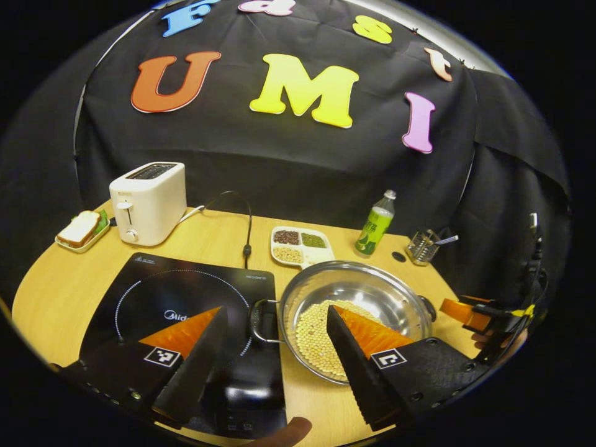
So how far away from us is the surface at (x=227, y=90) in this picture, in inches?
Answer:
18.2
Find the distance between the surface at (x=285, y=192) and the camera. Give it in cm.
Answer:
67.3
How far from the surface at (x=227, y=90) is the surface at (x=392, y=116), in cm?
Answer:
57.0
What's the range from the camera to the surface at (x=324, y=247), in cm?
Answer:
48.1
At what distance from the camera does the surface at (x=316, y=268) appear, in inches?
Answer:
12.6
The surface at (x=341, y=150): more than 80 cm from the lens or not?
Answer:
No.
